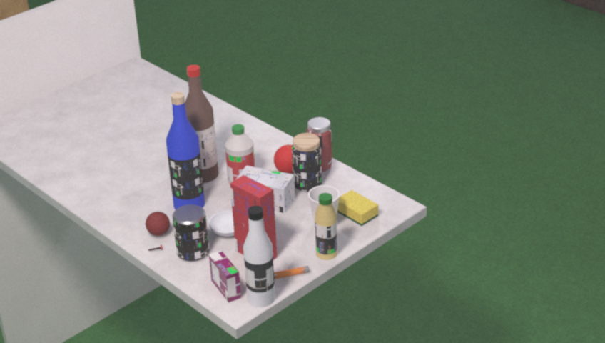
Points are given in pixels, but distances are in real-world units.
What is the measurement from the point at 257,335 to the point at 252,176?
3.514 ft

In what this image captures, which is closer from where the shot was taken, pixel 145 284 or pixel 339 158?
pixel 145 284

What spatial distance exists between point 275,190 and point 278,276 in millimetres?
259

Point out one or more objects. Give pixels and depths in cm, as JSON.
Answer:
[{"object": "can", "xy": [190, 232], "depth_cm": 233.5}, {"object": "ball", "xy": [157, 223], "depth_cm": 243.3}]

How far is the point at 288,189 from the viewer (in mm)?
2522

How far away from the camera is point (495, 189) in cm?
412.8

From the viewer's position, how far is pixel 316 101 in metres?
4.748

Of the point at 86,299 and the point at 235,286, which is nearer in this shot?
the point at 235,286

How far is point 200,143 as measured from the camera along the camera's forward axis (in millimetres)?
2585

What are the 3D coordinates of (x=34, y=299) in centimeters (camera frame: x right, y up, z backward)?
(-83.4, -39.6, -331.8)

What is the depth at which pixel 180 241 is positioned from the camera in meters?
2.355

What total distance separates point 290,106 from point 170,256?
2.370 m

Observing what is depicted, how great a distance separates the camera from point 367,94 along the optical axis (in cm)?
478.2

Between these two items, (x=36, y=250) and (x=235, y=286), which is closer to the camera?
(x=235, y=286)

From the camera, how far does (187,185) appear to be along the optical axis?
2.495m

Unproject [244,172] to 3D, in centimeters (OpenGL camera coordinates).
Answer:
(-13.9, -0.3, -255.3)

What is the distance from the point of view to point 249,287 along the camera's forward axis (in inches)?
87.77

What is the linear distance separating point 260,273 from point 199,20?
3.460m
